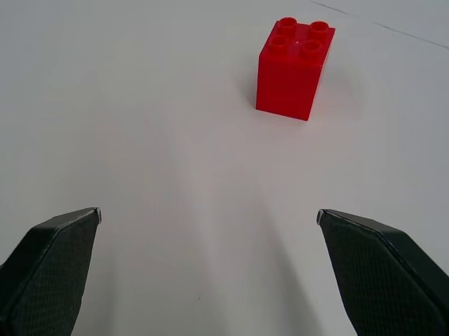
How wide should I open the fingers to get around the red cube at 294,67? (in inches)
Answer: 1.3 in
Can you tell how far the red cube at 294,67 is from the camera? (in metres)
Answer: 0.157 m
